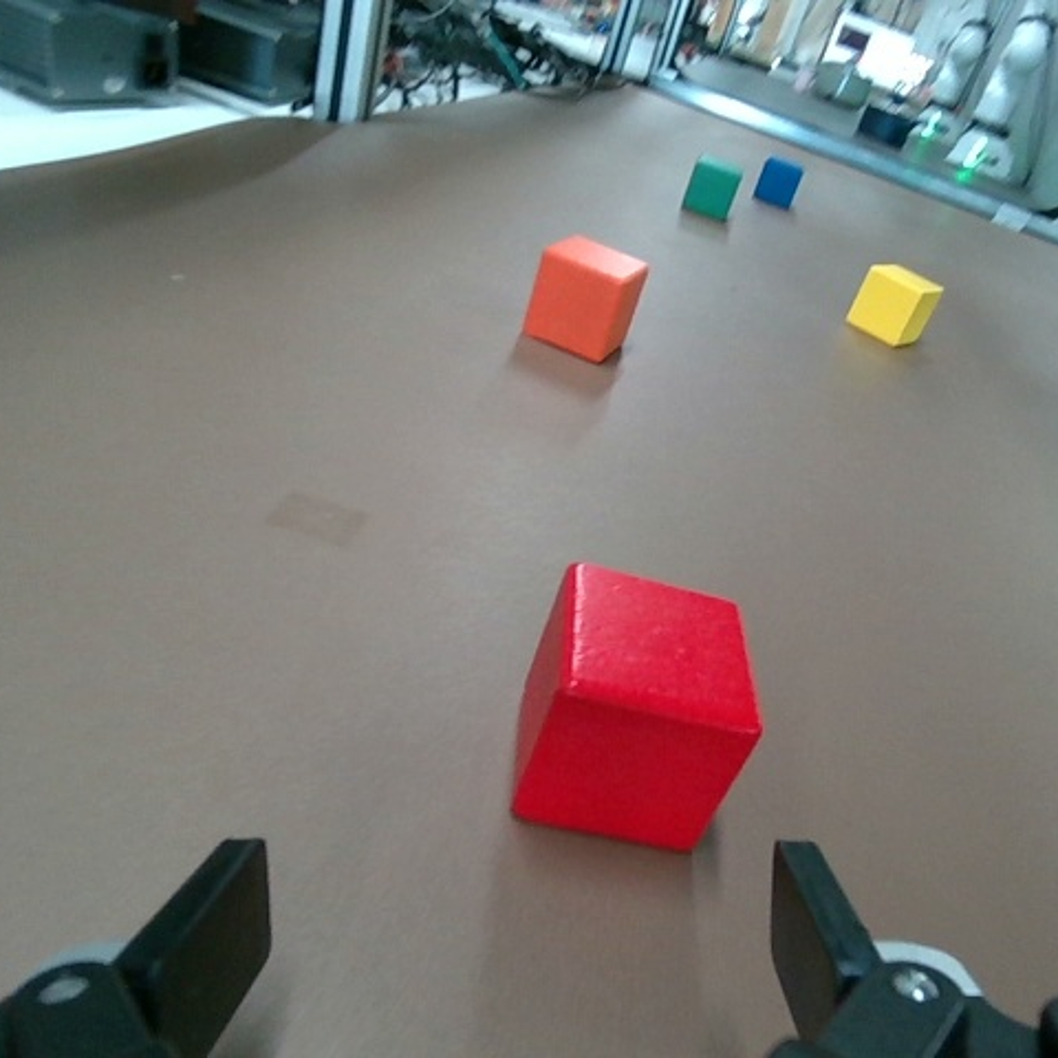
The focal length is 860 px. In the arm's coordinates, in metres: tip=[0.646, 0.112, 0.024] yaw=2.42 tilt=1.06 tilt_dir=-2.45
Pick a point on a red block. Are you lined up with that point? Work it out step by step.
Red block: at (640, 715)
Going straight down, the gripper lands at: (487, 949)
Offset right in the picture ≈ 0.024 m
Offset up in the picture ≈ 0.037 m
Picture right, in the arm's axes = (cos(yaw), sin(yaw)) = (cos(2.42), sin(2.42)) = (-0.751, 0.661)
Picture up, in the arm's axes = (-sin(yaw), cos(yaw)) = (-0.661, -0.751)
Move = offset right × picture right + offset up × picture up = 0.024 × (-0.751, 0.661) + 0.037 × (-0.661, -0.751) = (-0.042, -0.012) m
Goal = tip + move = (0.646, 0.112) + (-0.042, -0.012) = (0.604, 0.100) m
Length of the move = √((-0.042)² + (-0.012)²) = 0.044 m
Lined up (within 0.02 m)? 0.044 ≥ 0.02, so no
